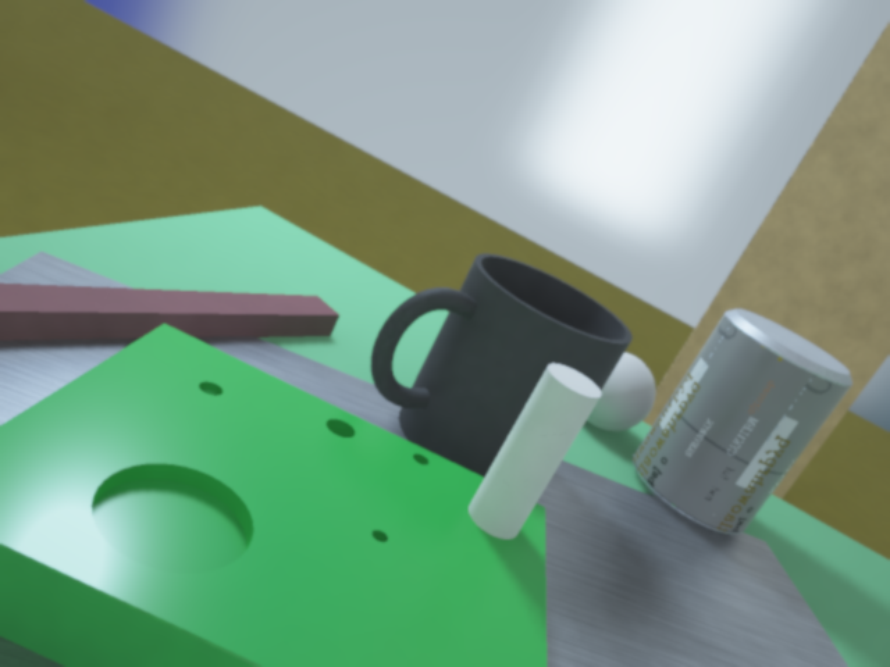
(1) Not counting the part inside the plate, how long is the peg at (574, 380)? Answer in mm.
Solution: 63 millimetres
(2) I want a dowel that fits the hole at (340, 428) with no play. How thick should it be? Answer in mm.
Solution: 12 millimetres
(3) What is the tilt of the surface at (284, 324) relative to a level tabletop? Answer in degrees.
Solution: 90°
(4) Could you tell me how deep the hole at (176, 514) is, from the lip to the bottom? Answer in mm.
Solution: 6 millimetres
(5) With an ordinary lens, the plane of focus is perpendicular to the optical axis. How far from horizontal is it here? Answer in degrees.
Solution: 71°
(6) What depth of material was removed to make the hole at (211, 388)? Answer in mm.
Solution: 3 millimetres
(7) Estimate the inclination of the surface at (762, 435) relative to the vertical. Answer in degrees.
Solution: 0°
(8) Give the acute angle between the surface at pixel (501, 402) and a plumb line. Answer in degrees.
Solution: 0°
